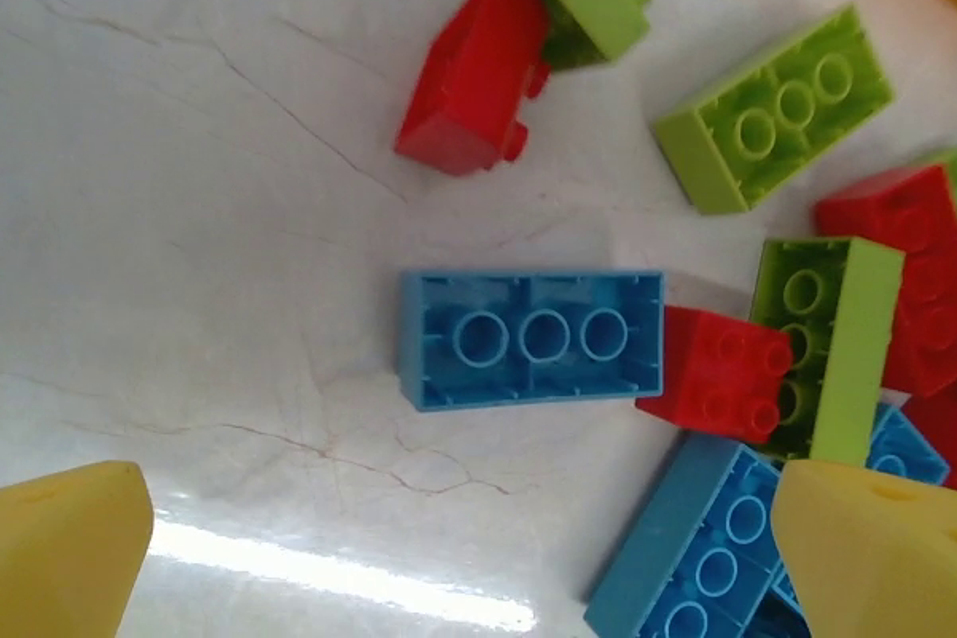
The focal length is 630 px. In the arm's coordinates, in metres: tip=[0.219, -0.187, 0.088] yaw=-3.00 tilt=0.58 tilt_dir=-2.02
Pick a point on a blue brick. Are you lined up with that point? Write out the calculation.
Blue brick: pixel (491, 339)
Spot straight below the gripper: (365, 401)
Offset right in the image ~ 0.026 m
Offset up in the image ~ 0.017 m
Image right, in the arm's axes = (cos(yaw), sin(yaw)) = (cos(-3.00), sin(-3.00)) = (-0.990, -0.141)
Image up, in the arm's axes = (-sin(yaw), cos(yaw)) = (0.141, -0.990)
Move = offset right * image right + offset up * image up = 0.026 * (-0.990, -0.141) + 0.017 * (0.141, -0.990) = (-0.023, -0.020) m
Goal = tip + move = (0.219, -0.187) + (-0.023, -0.020) = (0.196, -0.207) m
Distance to move = sqrt((-0.023)**2 + (-0.020)**2) = 0.030 m
Lined up (within 0.02 m)? 0.030 >= 0.02, so no
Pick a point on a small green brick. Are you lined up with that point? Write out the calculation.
Small green brick: pixel (594, 2)
Spot straight below the gripper: (365, 401)
Offset right in the image ~ 0.027 m
Offset up in the image ~ 0.080 m
Image right, in the arm's axes = (cos(yaw), sin(yaw)) = (cos(-3.00), sin(-3.00)) = (-0.990, -0.141)
Image up, in the arm's axes = (-sin(yaw), cos(yaw)) = (0.141, -0.990)
Move = offset right * image right + offset up * image up = 0.027 * (-0.990, -0.141) + 0.080 * (0.141, -0.990) = (-0.015, -0.083) m
Goal = tip + move = (0.219, -0.187) + (-0.015, -0.083) = (0.204, -0.270) m
Distance to move = sqrt((-0.015)**2 + (-0.083)**2) = 0.084 m
Lined up (within 0.02 m)? 0.084 >= 0.02, so no
